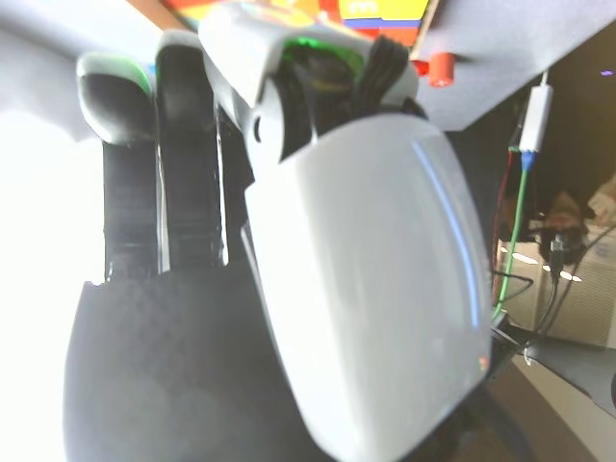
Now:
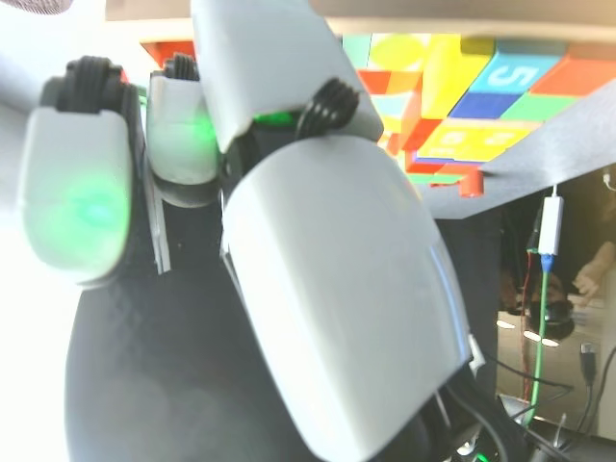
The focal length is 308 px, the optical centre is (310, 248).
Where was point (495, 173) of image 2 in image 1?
[469, 57]
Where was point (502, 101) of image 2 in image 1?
out of view
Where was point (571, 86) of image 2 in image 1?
out of view
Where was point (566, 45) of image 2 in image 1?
out of view
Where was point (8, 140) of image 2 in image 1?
out of view
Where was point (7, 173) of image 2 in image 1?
out of view
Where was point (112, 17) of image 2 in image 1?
out of view
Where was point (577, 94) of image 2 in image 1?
out of view
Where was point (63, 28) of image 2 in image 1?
out of view
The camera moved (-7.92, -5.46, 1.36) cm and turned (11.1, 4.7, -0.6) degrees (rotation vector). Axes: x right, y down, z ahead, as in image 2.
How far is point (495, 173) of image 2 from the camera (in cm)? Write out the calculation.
Same point in image 1: (469, 57)
Lens distortion: too large to triangulate
Estimated depth ≈ 38.3 cm
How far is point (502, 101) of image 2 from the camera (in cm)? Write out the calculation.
Same point in image 1: out of view, so can't triangulate
Estimated depth ≈ 15.5 cm
